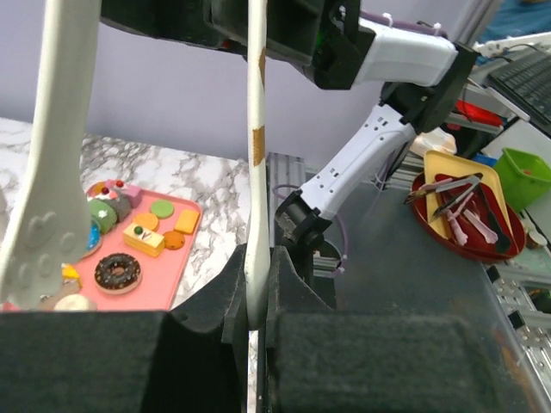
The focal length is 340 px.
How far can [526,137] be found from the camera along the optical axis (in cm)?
236.3

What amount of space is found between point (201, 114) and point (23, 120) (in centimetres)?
41.7

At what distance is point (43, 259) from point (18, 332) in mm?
110

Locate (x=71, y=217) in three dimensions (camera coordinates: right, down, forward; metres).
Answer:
(-0.081, 0.003, 0.132)

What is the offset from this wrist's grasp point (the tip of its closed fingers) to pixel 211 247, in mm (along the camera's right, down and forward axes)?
(-119, 50, 486)

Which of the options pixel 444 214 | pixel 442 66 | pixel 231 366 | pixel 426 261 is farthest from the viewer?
pixel 444 214

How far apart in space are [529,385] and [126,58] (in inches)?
38.72

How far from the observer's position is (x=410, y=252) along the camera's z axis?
0.750m

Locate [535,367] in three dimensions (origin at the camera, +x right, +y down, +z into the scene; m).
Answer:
(0.477, 0.292, 0.621)

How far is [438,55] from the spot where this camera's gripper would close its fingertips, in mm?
382

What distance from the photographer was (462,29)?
0.625 m

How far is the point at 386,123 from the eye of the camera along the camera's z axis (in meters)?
0.489

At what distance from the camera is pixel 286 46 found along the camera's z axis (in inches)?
6.35

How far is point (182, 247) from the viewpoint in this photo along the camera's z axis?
0.615 m

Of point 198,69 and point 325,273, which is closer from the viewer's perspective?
point 325,273

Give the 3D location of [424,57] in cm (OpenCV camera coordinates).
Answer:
(17.0, -17.9, 39.1)

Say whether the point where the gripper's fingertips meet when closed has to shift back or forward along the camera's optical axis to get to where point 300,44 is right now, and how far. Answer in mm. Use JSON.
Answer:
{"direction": "forward", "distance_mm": 20}

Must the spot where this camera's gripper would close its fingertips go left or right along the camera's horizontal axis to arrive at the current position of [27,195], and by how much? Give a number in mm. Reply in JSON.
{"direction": "left", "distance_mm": 78}

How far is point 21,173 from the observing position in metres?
0.643

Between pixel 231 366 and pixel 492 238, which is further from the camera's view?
pixel 492 238

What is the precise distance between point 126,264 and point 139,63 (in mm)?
418

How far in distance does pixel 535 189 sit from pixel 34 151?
2.662 meters

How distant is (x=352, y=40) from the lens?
291 millimetres

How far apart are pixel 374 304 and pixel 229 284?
1.941 ft

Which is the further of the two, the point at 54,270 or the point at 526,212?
the point at 526,212

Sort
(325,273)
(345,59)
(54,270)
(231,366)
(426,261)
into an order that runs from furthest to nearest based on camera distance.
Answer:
1. (426,261)
2. (325,273)
3. (345,59)
4. (54,270)
5. (231,366)

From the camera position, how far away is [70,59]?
0.108 m
